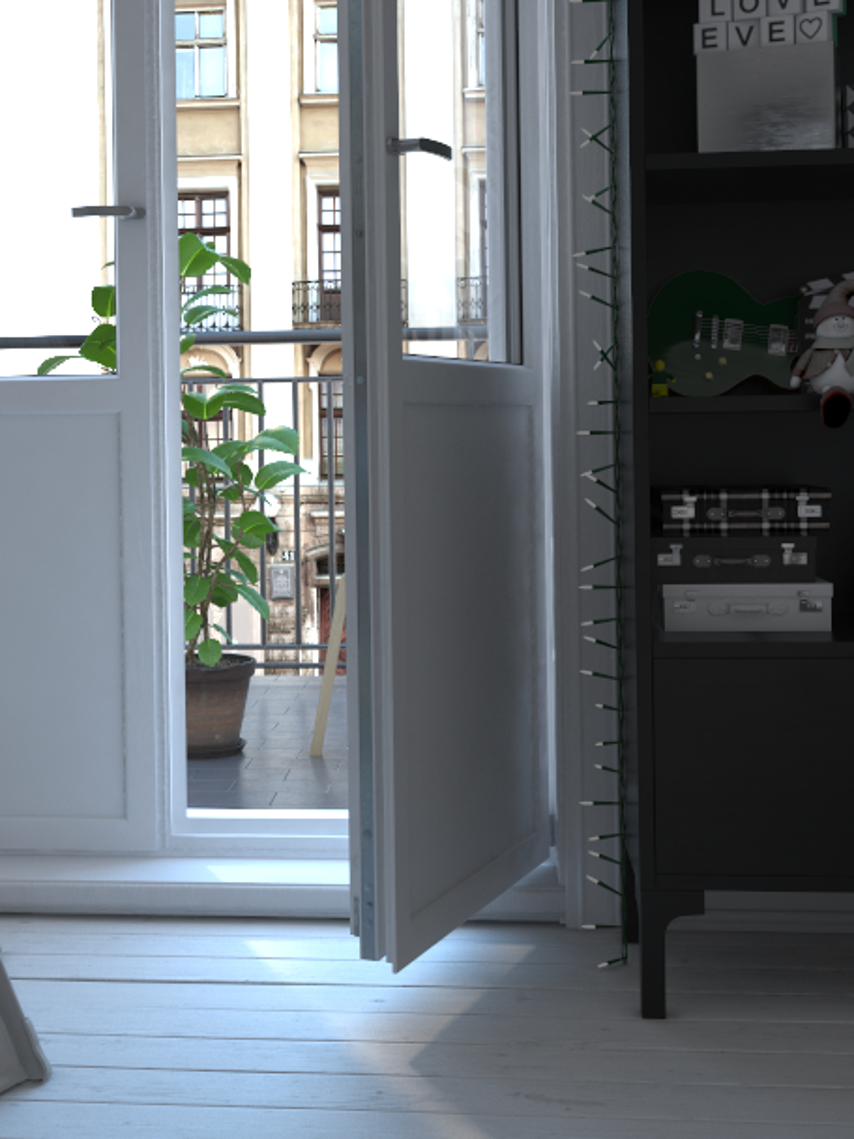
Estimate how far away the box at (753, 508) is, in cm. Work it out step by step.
Opposite edges: (655, 513), (827, 510)
Real size ≈ 23.2 cm
Apparent size = √((827 − 655)² + (513 − 510)²) = 172 px
Focal length ≈ 1660 px
Distance from the camera = focal length × real size / apparent size = 1660 × 23.2 / 172 = 223.9 cm
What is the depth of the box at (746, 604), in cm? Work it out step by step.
Opposite edges: (663, 608), (832, 608)
Real size ≈ 22.6 cm
Apparent size = 832 − 663 = 169 px
Distance from the camera = focal length × real size / apparent size = 1660 × 22.6 / 169 = 222.0 cm
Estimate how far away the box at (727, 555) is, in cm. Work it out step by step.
Opposite edges: (654, 561), (817, 557)
Real size ≈ 21.8 cm
Apparent size = √((817 − 654)² + (561 − 557)²) = 163 px
Distance from the camera = focal length × real size / apparent size = 1660 × 21.8 / 163 = 222.0 cm
